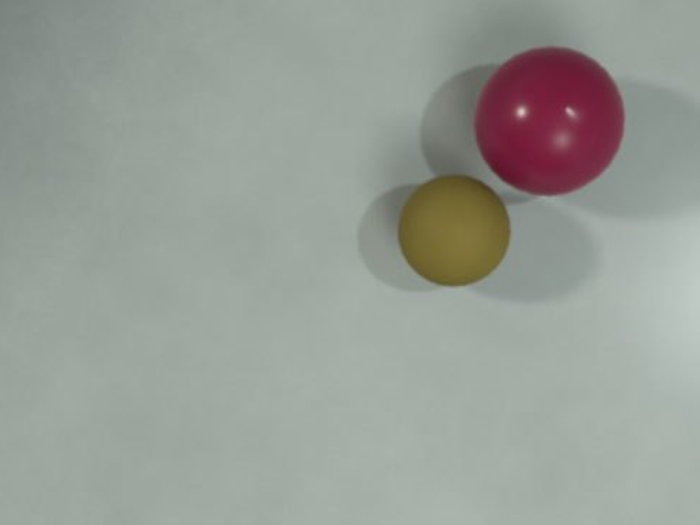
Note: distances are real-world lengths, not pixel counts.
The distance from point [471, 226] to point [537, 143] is 38 mm.
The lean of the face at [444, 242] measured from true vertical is 67 deg.
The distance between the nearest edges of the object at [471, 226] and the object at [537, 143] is 5 mm.
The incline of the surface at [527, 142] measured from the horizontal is 37 deg.
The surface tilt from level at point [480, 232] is 23 deg.
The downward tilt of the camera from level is 86 deg.
